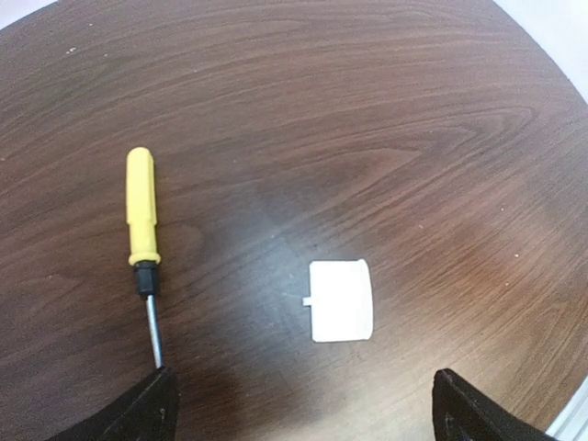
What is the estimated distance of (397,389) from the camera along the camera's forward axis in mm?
170

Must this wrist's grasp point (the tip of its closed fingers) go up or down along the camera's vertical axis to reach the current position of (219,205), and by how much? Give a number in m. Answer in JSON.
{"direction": "up", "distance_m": 0.068}

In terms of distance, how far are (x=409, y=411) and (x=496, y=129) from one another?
279mm

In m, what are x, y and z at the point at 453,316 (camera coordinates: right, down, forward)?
(0.105, 0.061, 0.192)

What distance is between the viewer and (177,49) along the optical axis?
0.242 meters

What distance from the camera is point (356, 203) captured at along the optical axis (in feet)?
0.688

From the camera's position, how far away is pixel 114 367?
0.489 feet

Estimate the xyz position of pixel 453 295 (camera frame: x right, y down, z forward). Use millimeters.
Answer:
(107, 47, 197)

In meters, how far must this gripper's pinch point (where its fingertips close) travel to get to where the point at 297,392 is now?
0.080

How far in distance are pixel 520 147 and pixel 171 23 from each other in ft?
1.296

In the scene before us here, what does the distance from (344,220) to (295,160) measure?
5.5 cm

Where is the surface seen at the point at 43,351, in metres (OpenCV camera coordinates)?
(-0.167, 0.079, 0.141)

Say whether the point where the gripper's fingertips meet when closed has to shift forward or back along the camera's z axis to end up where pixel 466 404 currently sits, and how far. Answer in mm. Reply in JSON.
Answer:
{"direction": "back", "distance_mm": 24}

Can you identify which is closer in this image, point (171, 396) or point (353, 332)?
point (171, 396)

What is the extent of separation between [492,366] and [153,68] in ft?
1.214

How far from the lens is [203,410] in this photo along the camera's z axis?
0.492 ft

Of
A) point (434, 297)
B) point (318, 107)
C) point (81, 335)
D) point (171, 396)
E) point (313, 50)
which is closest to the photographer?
point (171, 396)

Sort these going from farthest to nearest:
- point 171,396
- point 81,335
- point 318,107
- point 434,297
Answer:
point 318,107, point 434,297, point 81,335, point 171,396

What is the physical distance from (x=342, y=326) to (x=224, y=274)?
0.252 ft

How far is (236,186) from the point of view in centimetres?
20.1

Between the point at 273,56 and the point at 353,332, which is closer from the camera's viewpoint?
the point at 353,332

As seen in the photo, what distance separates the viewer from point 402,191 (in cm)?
22.0

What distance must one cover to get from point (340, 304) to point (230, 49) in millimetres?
241

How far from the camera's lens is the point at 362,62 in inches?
10.54

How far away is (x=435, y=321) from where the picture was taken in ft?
0.620

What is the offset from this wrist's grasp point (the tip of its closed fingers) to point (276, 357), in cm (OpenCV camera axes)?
(-1.6, 2.1, 7.4)

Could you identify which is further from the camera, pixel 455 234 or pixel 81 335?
pixel 455 234
